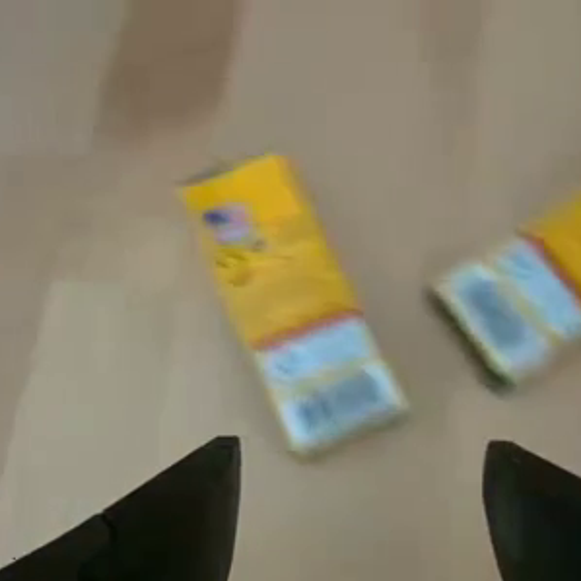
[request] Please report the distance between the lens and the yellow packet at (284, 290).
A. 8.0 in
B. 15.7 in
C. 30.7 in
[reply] A
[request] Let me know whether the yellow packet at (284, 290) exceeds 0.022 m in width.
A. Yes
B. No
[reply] A
